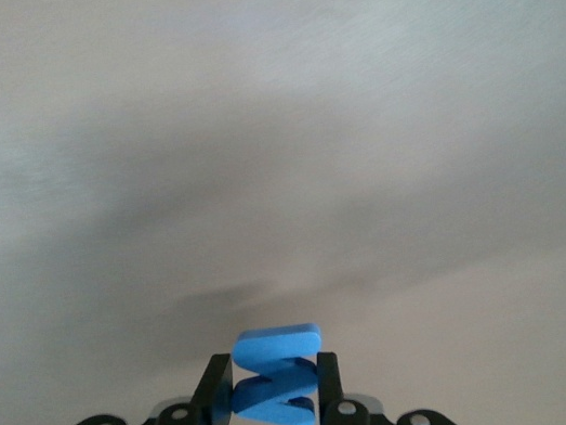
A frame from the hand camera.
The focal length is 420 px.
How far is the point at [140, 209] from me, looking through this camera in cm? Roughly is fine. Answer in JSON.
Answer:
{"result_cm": 21}
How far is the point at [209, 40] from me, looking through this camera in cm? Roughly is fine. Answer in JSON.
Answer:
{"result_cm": 19}
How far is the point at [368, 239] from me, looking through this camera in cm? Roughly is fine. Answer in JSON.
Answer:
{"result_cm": 22}
